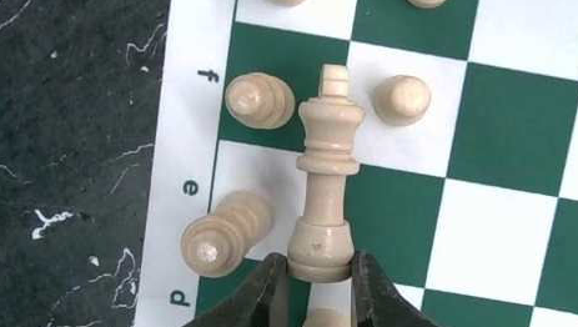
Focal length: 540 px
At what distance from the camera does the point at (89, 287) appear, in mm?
It's about 187 millimetres away.

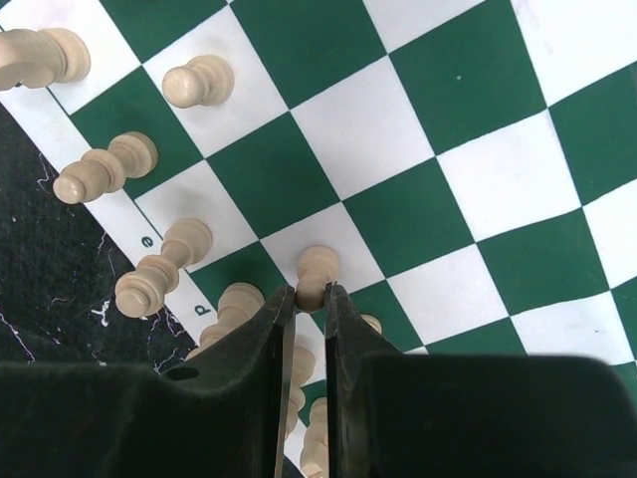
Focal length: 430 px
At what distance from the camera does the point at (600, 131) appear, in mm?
It's about 135 millimetres away.

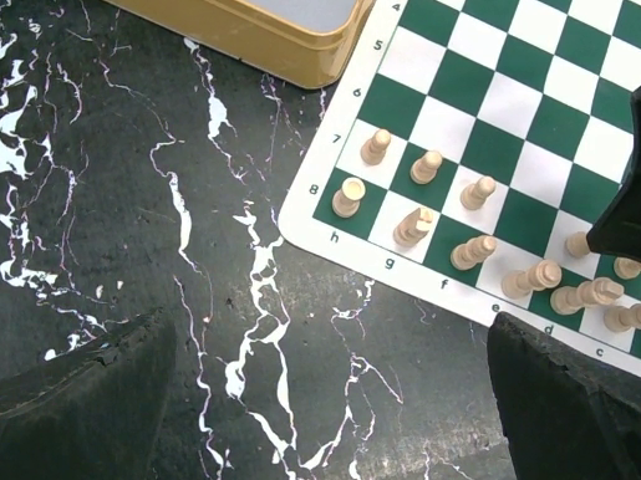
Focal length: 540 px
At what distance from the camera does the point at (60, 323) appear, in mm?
It's about 303 millimetres away.

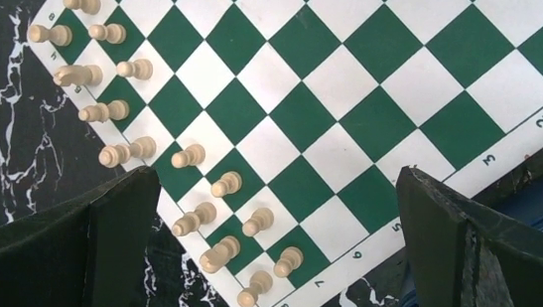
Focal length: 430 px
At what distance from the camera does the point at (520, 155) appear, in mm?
It's about 250 millimetres away.

